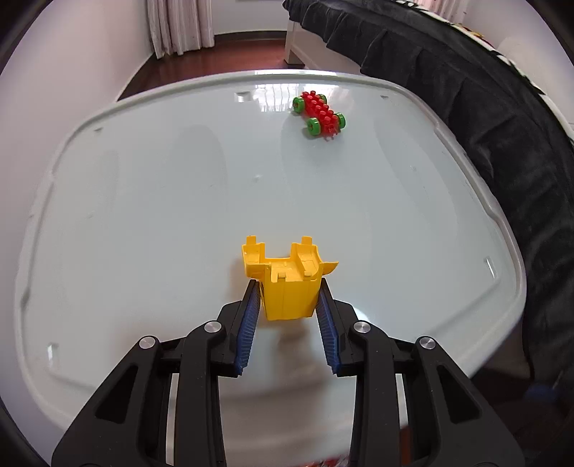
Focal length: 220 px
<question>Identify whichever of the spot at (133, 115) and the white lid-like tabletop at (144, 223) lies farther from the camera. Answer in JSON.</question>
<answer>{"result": "spot at (133, 115)"}</answer>
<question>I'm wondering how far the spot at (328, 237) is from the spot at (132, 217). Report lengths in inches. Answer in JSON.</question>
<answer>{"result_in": 7}</answer>
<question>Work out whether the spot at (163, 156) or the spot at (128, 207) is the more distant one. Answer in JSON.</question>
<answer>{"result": "spot at (163, 156)"}</answer>
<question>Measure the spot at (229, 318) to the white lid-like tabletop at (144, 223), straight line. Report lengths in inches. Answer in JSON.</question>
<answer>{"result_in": 5}</answer>
